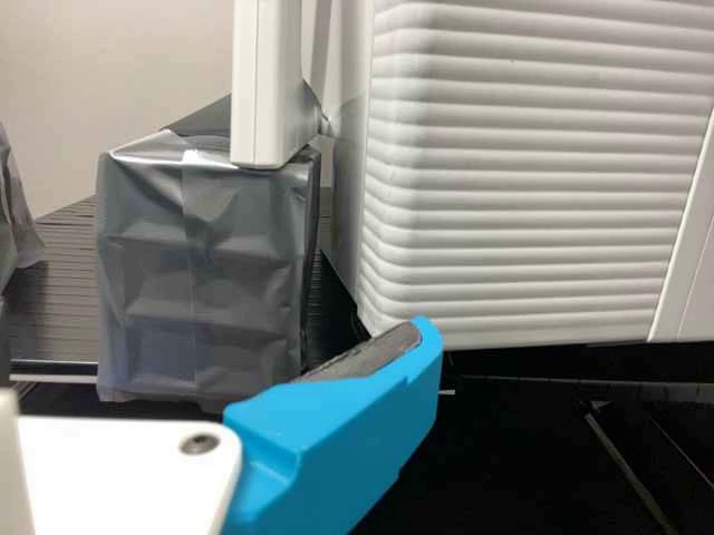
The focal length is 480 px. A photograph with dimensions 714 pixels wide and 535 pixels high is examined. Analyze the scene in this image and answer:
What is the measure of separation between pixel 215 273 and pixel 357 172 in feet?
0.255

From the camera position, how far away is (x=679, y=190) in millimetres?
194

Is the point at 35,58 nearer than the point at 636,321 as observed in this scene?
No

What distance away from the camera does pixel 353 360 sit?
9.3cm

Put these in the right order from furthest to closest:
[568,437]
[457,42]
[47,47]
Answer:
[47,47] > [568,437] > [457,42]

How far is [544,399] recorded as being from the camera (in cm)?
30.4

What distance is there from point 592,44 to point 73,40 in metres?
0.938

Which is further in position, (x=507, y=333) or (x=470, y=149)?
(x=507, y=333)

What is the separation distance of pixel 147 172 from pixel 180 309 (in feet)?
0.200

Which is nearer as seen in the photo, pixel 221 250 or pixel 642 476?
pixel 221 250

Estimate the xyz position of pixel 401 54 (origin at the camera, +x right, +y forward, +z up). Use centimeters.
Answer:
(1.5, 17.0, 7.5)

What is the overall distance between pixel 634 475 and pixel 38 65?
1043mm

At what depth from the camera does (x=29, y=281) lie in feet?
1.194

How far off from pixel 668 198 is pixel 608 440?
0.523ft

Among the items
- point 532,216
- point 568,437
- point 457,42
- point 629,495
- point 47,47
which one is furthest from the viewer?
point 47,47

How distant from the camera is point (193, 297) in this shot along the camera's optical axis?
214 millimetres

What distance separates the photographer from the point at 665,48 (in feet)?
0.572

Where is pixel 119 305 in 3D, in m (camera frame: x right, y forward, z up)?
(-0.104, 0.216, -0.017)

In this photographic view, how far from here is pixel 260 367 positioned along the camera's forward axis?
0.744ft

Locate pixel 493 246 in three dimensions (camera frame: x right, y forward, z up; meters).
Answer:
(0.054, 0.191, 0.008)

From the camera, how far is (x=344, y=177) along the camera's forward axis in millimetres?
250

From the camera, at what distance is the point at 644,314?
0.212 metres

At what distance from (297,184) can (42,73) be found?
0.915m
